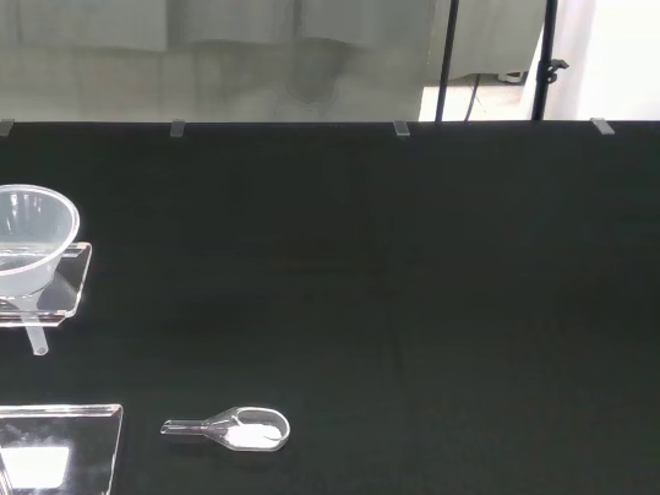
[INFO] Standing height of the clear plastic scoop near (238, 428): 2 centimetres
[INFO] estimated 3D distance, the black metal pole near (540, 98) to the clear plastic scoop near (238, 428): 98 centimetres
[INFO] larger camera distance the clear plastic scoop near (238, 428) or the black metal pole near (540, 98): the black metal pole
